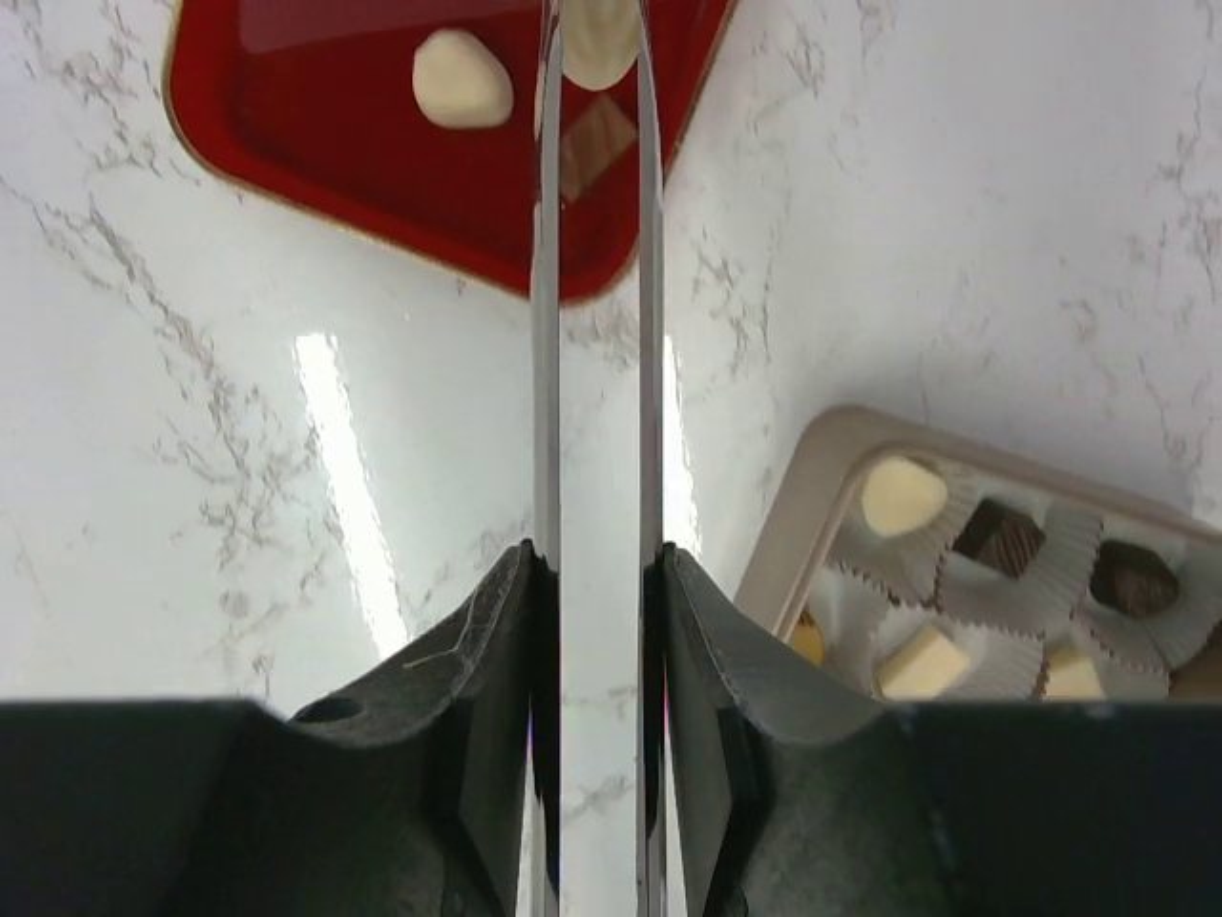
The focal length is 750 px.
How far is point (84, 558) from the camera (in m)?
0.31
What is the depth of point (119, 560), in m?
0.32
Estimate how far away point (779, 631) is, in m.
0.27
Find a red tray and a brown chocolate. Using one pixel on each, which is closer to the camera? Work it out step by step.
Red tray: at (291, 100), depth ≈ 26.3 cm
Brown chocolate: at (1135, 583), depth ≈ 31.0 cm
Comparison: 26.3 < 31.0
Closer: red tray
